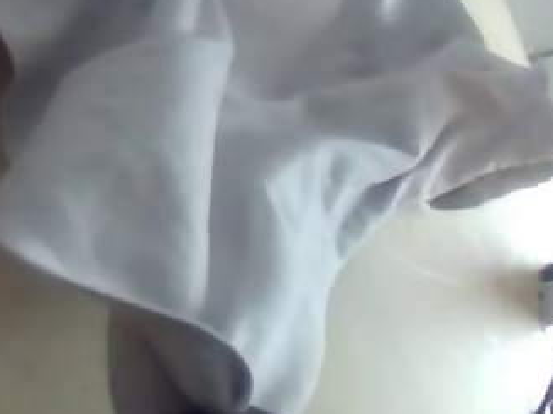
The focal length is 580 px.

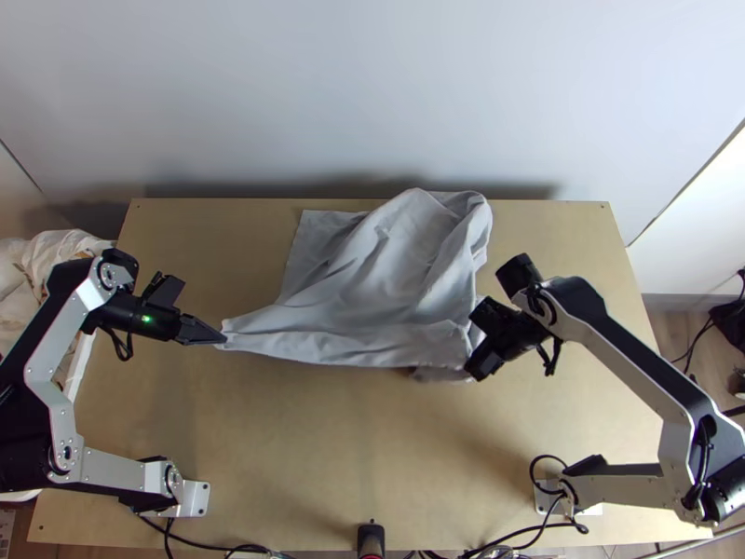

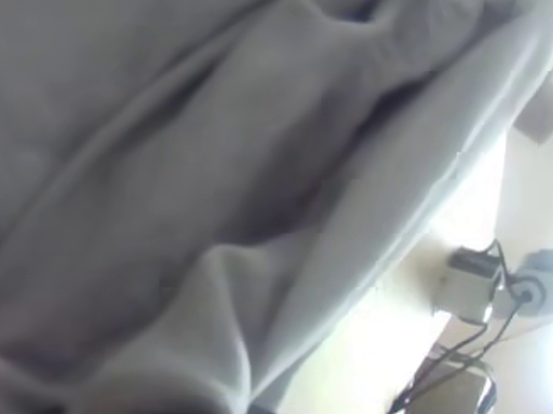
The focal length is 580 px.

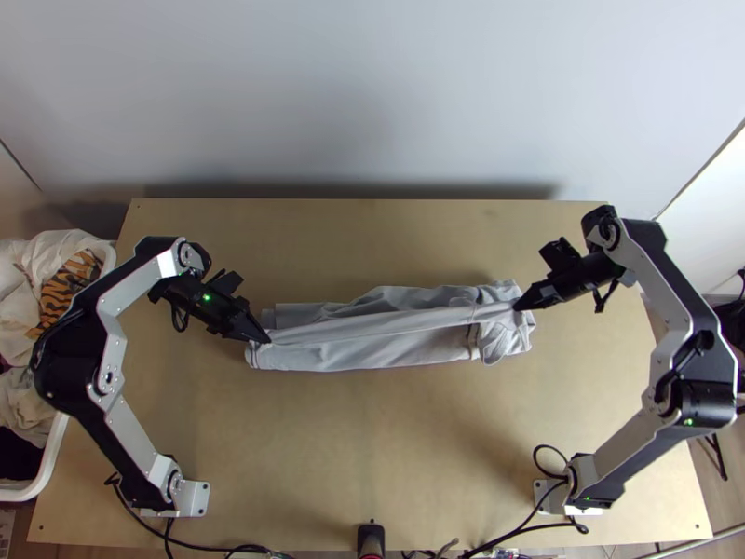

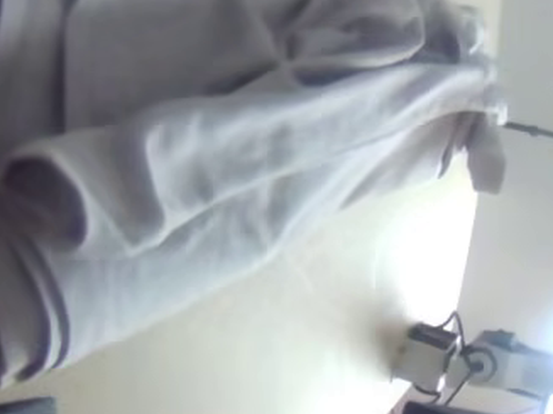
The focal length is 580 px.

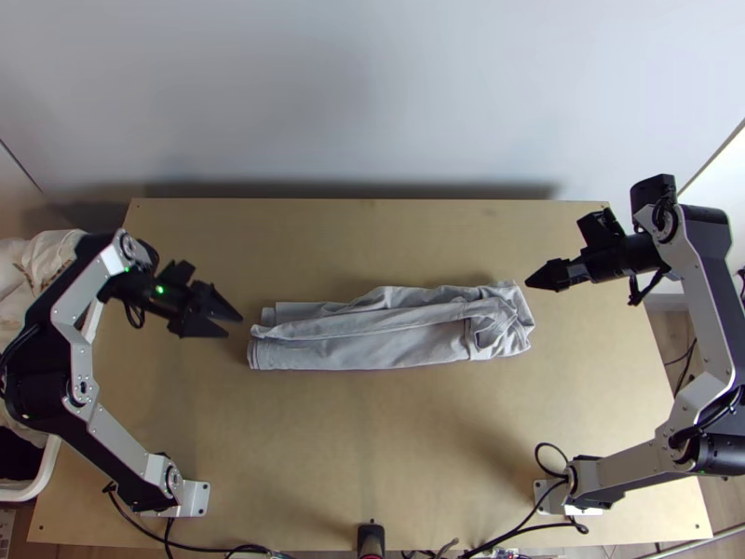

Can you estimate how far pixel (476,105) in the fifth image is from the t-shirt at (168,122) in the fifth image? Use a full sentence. The distance of the t-shirt at (168,122) in the fifth image from pixel (476,105) in the fifth image is about 35.7 cm.
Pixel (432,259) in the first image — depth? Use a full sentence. Pixel (432,259) in the first image appears at a camera distance of 44.6 cm.
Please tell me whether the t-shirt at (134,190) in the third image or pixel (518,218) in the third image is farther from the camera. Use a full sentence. Checking the t-shirt at (134,190) in the third image against pixel (518,218) in the third image, the farther from the camera turns out to be pixel (518,218) in the third image.
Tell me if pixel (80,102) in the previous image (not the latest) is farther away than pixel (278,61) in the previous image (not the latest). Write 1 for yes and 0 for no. 0
